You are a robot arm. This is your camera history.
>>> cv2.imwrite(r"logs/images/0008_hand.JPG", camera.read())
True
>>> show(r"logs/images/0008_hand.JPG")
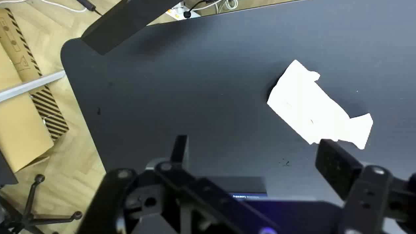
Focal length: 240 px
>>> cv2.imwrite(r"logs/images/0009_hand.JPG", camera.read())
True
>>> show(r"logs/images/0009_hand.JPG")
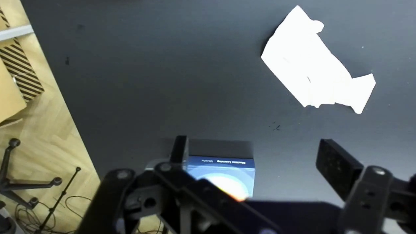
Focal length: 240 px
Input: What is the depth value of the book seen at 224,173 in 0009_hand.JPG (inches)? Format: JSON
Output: {"answer_in": 25.7}
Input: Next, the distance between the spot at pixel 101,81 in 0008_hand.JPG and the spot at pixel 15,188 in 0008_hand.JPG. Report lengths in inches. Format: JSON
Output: {"answer_in": 80.3}
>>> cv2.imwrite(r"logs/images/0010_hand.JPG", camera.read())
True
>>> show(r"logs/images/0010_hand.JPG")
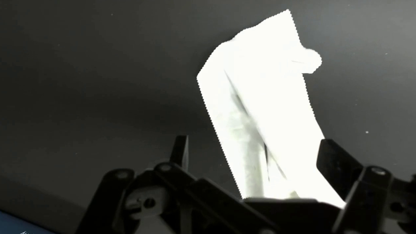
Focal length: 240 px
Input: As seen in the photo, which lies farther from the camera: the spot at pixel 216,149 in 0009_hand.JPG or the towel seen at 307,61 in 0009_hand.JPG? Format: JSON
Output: {"answer": "spot at pixel 216,149 in 0009_hand.JPG"}
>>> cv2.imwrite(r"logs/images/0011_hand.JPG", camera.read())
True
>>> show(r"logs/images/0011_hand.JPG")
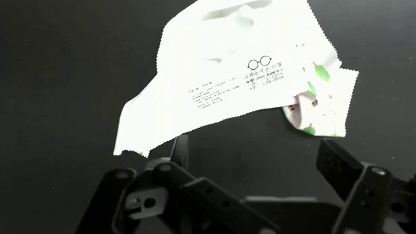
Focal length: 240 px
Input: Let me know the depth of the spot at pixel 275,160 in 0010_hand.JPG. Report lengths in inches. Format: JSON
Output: {"answer_in": 11.0}
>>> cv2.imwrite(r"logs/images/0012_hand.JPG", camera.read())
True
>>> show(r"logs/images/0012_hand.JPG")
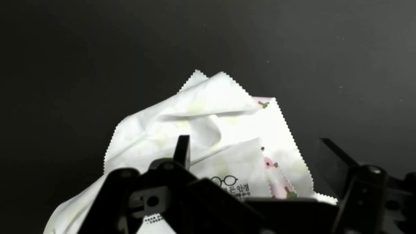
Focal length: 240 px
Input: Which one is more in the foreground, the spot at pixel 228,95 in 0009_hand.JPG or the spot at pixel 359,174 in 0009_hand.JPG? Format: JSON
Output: {"answer": "spot at pixel 359,174 in 0009_hand.JPG"}
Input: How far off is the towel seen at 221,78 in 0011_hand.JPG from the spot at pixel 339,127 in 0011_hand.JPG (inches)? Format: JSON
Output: {"answer_in": 5.4}
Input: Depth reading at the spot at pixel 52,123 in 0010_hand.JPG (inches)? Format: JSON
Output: {"answer_in": 11.8}
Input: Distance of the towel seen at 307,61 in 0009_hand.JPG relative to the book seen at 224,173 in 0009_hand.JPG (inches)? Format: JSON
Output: {"answer_in": 13.7}
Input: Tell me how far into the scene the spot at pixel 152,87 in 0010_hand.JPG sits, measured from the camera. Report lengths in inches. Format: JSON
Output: {"answer_in": 11.0}
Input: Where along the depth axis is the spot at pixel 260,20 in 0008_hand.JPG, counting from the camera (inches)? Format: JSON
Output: {"answer_in": 20.4}
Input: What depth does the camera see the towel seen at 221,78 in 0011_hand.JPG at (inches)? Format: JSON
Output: {"answer_in": 10.1}
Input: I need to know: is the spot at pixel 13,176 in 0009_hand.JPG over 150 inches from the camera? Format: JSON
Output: {"answer": false}
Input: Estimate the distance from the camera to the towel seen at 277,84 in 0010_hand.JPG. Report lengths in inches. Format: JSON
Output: {"answer_in": 10.3}
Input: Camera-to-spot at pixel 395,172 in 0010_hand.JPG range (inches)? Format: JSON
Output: {"answer_in": 11.3}
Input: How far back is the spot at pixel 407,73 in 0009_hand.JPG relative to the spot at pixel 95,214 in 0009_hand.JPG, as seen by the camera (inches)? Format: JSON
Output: {"answer_in": 16.9}
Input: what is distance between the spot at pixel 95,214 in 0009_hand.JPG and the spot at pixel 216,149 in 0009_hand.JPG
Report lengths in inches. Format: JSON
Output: {"answer_in": 23.0}
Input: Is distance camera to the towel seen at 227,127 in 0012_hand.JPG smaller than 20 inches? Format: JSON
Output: {"answer": true}
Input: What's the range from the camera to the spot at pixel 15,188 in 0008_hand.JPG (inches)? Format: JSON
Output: {"answer_in": 79.5}
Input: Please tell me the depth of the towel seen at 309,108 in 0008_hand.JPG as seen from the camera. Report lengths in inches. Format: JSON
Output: {"answer_in": 22.8}
